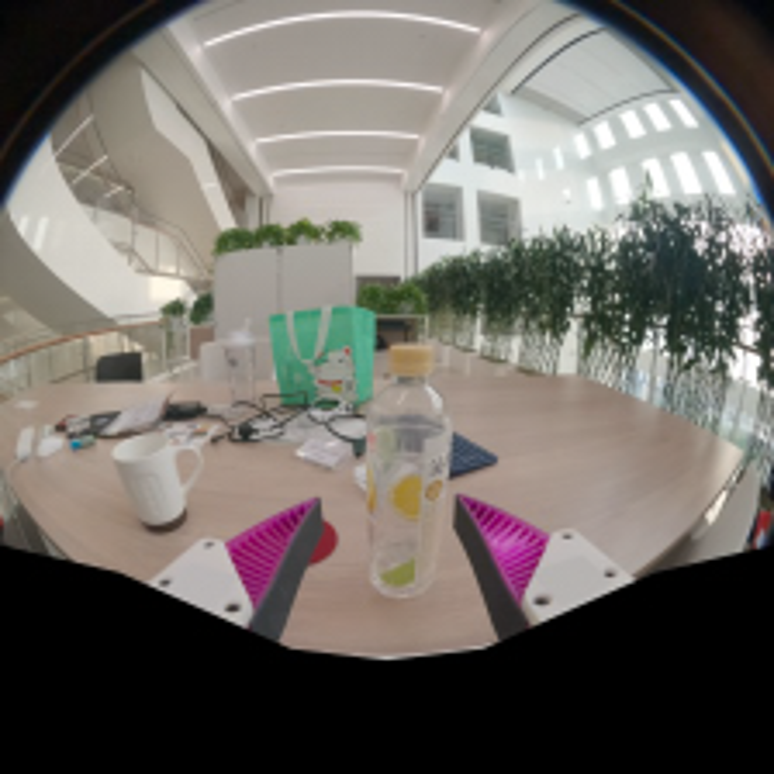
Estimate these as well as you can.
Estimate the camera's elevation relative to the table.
The lens's height over the table is 24.2 cm.
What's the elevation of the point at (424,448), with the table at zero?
Measured up from the table, the point at (424,448) is at 15.9 cm.
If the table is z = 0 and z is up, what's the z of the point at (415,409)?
Relative to the table, the height of the point at (415,409) is 18.3 cm.
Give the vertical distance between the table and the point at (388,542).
The point at (388,542) is 7.8 cm above the table.
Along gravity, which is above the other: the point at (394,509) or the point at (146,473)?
Of the point at (394,509) and the point at (146,473), the point at (394,509) is higher.
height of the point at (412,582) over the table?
The point at (412,582) is 3.3 cm above the table.
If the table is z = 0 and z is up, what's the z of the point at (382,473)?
The point at (382,473) is 13.9 cm above the table.
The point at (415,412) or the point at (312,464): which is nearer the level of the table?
The one that's lower is the point at (312,464).
